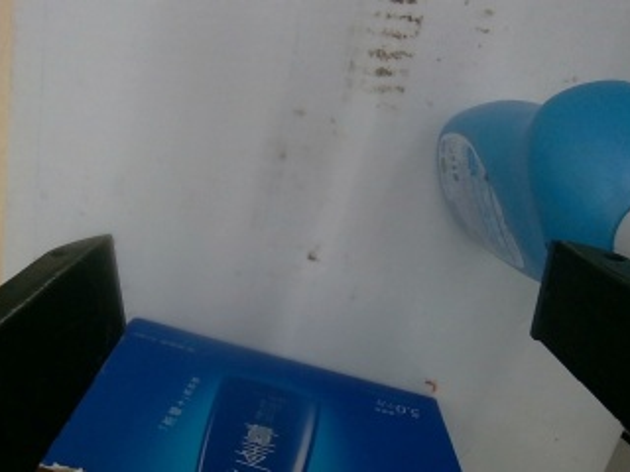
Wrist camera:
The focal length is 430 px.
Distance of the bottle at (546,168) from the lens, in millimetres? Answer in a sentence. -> The estimated depth of the bottle at (546,168) from the camera is 146 millimetres.
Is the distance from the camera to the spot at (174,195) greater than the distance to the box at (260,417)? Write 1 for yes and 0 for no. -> 1
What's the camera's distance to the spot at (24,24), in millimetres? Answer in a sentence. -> Relative to the camera, the spot at (24,24) sits at a depth of 292 millimetres.
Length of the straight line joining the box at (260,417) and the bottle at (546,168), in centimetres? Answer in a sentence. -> The vector from the box at (260,417) to the bottle at (546,168) has a length of 20.4 centimetres.
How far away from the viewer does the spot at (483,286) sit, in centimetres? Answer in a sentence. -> Relative to the camera, the spot at (483,286) sits at a depth of 31.4 centimetres.
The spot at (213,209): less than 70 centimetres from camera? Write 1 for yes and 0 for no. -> 1
